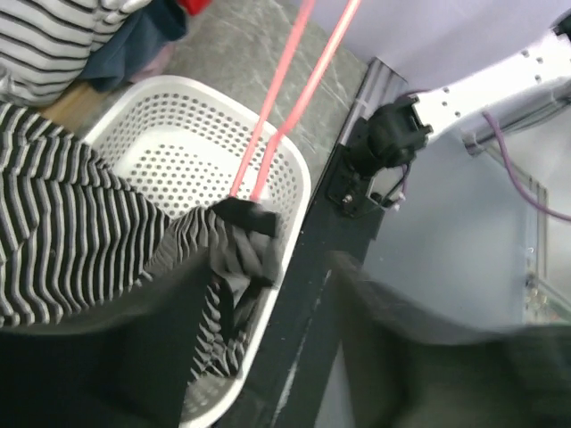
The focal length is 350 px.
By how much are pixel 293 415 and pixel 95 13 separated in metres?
0.45

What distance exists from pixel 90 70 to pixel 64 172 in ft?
0.32

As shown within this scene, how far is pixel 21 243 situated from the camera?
0.26 metres

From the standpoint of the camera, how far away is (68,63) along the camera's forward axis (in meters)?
0.28

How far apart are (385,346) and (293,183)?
0.40 meters

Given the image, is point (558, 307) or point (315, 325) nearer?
point (315, 325)

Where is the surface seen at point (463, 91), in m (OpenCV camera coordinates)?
(0.239, -0.167, 0.462)

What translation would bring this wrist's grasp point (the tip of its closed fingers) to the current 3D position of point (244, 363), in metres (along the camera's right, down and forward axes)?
(-0.033, 0.125, 0.189)

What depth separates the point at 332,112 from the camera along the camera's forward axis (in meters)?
0.64

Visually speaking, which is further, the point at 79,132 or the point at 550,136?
the point at 550,136

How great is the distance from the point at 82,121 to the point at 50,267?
0.23 metres

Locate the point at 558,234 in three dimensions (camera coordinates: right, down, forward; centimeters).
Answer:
(68.9, 4.5, 86.9)

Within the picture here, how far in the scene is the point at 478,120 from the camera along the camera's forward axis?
0.77 meters

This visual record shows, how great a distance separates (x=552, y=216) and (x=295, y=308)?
800mm

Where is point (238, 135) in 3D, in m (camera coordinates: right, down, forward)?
(-0.061, -0.108, 0.464)

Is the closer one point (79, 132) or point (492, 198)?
point (79, 132)

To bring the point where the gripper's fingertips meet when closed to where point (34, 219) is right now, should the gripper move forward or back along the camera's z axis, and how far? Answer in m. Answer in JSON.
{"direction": "forward", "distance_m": 0.122}

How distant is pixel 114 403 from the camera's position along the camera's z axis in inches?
2.68

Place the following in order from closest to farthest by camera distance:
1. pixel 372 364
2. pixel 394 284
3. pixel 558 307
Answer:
pixel 372 364 → pixel 394 284 → pixel 558 307

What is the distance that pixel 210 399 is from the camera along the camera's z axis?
1.069ft

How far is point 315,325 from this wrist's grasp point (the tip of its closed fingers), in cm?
35.7

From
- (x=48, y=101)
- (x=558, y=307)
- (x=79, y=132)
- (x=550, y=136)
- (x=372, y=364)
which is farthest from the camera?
(x=550, y=136)

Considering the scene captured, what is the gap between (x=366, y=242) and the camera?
56.8 centimetres

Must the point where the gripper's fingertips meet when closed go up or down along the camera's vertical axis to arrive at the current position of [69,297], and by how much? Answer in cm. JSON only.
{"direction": "down", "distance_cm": 5.1}

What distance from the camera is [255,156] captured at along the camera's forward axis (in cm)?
48.3

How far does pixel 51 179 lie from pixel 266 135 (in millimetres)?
249

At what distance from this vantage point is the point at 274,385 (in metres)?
0.42
